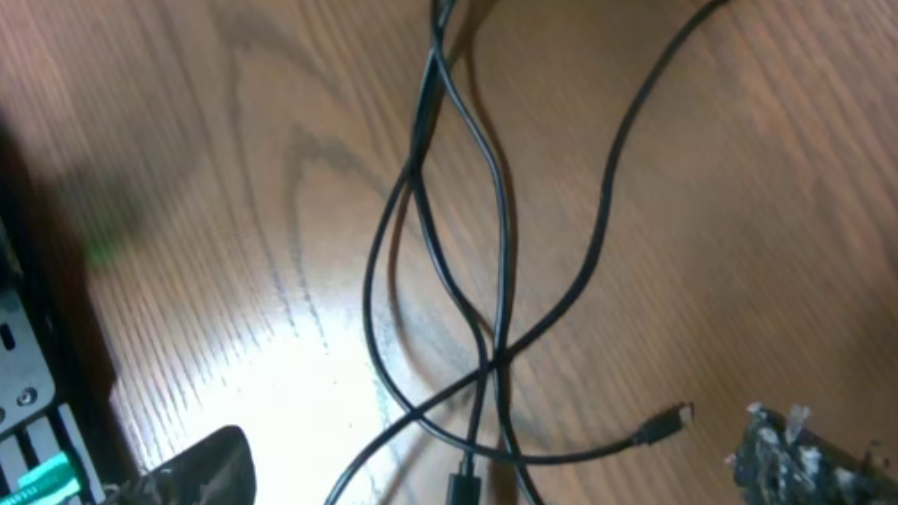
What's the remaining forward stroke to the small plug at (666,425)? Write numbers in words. six inches
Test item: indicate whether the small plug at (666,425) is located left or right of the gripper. right
